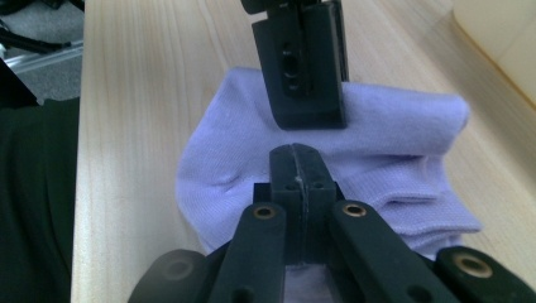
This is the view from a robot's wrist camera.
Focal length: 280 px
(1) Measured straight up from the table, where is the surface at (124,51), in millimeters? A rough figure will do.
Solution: Its height is 0 millimetres.
